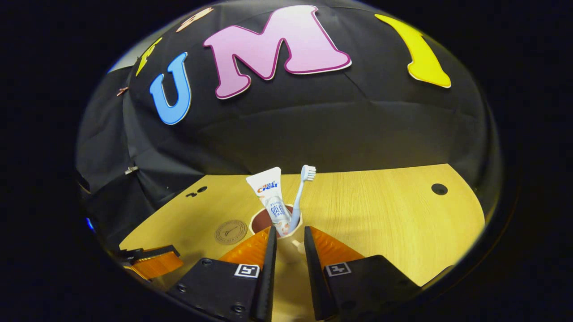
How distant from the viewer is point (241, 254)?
0.084 metres

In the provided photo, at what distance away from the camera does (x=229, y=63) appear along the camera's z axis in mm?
267

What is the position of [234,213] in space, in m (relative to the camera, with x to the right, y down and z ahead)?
(-0.148, 0.154, 0.363)

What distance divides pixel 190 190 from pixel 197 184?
59 millimetres

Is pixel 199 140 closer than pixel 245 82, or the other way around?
pixel 245 82

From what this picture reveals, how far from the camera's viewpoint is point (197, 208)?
16.64 inches

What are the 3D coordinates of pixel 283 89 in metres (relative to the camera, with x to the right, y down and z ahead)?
(-0.008, -0.200, 0.293)

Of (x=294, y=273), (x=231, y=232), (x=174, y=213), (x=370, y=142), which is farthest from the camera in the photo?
(x=174, y=213)

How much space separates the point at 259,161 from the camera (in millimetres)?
491

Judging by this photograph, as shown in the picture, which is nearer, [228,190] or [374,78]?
[374,78]

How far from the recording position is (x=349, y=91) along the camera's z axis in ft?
0.834

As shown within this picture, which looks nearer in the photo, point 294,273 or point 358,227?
point 294,273

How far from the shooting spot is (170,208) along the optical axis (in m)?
0.455

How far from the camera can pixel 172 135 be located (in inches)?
19.94

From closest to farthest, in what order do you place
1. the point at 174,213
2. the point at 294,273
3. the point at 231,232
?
the point at 294,273, the point at 231,232, the point at 174,213

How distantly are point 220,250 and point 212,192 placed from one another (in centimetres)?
34.1

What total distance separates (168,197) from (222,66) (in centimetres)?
96.2

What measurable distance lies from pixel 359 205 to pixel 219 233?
340 millimetres

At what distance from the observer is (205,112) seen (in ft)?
1.274

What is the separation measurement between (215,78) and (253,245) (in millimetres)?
445

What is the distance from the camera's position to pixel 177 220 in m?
0.365

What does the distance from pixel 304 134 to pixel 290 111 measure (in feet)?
0.253

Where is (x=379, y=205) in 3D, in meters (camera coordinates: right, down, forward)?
(0.201, 0.099, 0.254)
